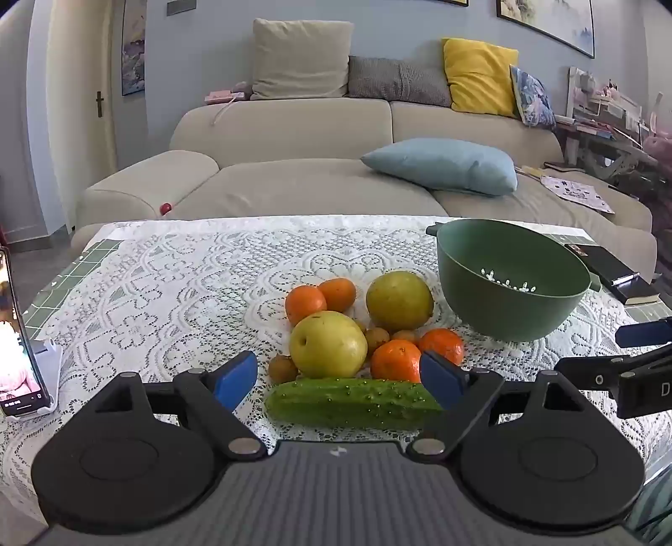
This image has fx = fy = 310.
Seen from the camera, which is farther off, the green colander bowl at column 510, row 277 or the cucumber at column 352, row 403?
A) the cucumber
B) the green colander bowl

B) the green colander bowl

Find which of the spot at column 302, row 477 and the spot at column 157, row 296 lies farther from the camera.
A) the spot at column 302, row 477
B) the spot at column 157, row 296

B) the spot at column 157, row 296

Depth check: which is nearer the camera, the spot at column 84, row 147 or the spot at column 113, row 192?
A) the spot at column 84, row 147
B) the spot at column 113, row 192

B) the spot at column 113, row 192

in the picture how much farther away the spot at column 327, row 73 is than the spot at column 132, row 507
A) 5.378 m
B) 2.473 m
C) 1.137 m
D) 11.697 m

C) 1.137 m

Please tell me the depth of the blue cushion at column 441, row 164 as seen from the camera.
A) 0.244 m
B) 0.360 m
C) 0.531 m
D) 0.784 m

D) 0.784 m

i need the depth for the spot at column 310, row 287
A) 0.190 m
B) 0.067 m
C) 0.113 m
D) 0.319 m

D) 0.319 m

